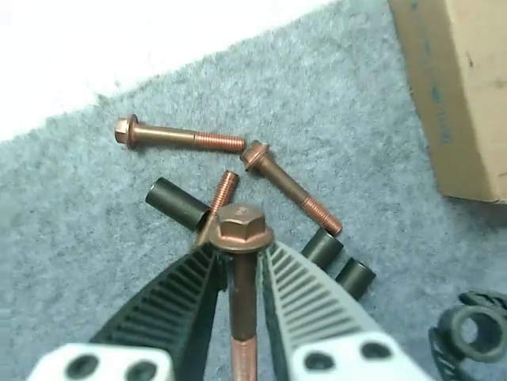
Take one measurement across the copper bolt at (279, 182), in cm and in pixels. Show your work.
Real size: about 6.7 cm
Edges: (247, 147), (322, 228)
Size in pixels = sqrt((322 - 247)^2 + (228 - 147)^2) = 110 px
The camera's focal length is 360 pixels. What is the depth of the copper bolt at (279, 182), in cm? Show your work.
Depth = focal length * real size / size in pixels = 360 * 6.7 / 110 = 21.9 cm
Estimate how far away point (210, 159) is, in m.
0.22
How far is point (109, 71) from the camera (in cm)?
22.0
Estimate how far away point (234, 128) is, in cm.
21.9
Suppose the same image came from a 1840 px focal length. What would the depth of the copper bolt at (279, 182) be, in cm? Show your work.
Depth = focal length * real size / size in pixels = 1840 * 6.7 / 110 = 112.1 cm
